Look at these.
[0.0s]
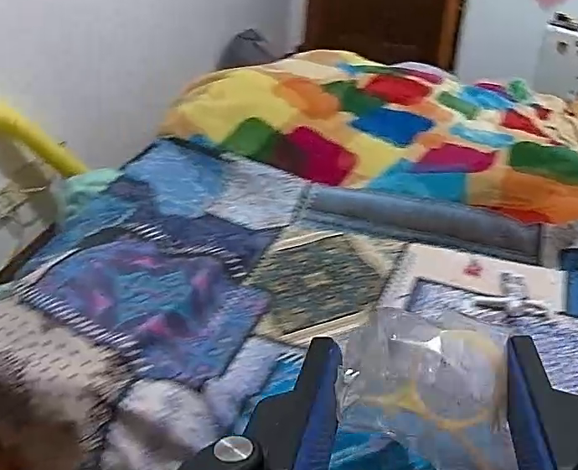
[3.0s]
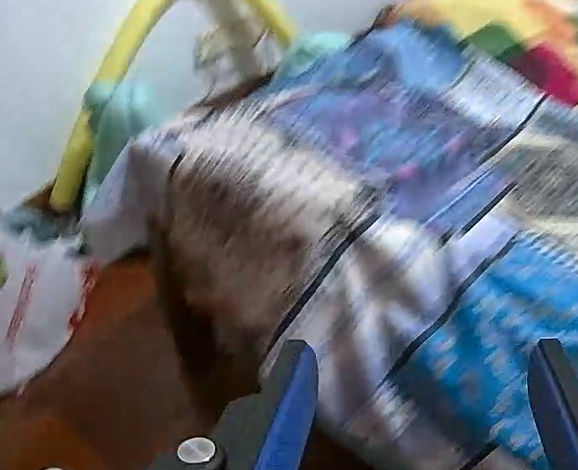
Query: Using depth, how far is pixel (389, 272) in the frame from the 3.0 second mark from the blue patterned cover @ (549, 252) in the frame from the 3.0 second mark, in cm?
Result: The distance is about 17.8 centimetres.
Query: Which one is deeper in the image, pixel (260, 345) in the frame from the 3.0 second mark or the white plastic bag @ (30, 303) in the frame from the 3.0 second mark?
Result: The white plastic bag @ (30, 303) in the frame from the 3.0 second mark, I'd say.
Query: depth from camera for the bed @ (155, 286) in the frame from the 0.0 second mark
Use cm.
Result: It's 58.6 centimetres away.
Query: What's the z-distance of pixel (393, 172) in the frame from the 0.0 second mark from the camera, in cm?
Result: I'd estimate 85.4 centimetres.
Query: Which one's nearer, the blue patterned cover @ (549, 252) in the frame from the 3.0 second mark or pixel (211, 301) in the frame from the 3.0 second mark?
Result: The blue patterned cover @ (549, 252) in the frame from the 3.0 second mark is closer.
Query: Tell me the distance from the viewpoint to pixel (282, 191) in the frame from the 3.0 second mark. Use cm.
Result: 47.4 centimetres from the camera.
